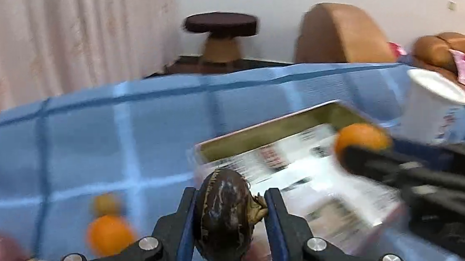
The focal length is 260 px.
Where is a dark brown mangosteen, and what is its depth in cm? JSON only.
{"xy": [225, 218], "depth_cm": 9.7}
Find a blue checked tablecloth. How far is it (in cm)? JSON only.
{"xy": [82, 143], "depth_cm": 25.0}
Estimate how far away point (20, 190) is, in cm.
21.2
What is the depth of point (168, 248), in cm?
8.0
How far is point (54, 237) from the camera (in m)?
0.178
